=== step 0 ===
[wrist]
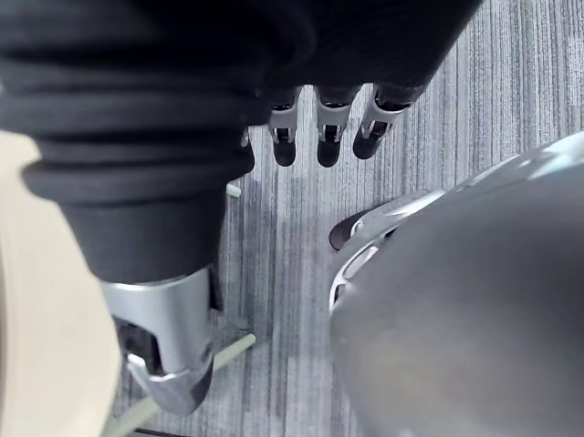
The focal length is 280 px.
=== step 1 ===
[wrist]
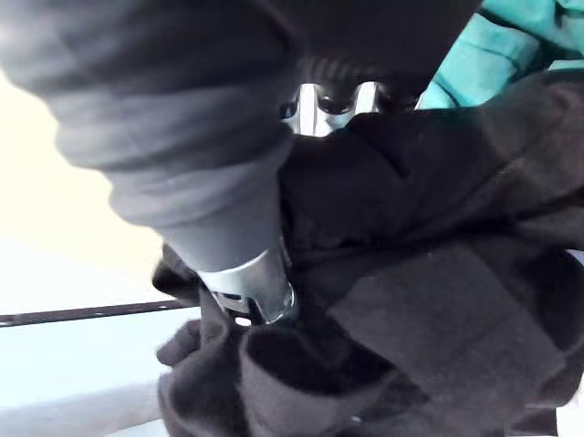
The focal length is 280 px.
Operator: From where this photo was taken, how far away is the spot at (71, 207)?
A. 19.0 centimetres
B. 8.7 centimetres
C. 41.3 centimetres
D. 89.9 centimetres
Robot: A. 19.0 centimetres
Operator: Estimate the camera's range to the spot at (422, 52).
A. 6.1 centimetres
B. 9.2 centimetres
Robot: A. 6.1 centimetres
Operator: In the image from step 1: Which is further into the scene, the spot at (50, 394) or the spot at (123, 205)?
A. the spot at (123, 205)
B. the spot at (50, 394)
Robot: B. the spot at (50, 394)
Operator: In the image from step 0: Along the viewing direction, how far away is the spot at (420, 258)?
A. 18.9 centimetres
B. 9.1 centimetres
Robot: B. 9.1 centimetres
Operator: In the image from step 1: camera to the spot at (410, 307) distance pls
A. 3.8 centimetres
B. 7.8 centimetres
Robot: B. 7.8 centimetres
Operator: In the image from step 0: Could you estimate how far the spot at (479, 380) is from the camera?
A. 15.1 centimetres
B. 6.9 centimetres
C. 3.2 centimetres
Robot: B. 6.9 centimetres
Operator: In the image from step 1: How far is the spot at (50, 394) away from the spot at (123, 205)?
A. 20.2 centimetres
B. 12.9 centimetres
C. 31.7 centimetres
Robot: C. 31.7 centimetres
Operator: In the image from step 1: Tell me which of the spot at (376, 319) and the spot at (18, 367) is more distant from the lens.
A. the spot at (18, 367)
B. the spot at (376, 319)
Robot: A. the spot at (18, 367)
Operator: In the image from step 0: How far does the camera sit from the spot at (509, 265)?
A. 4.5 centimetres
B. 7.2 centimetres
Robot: B. 7.2 centimetres
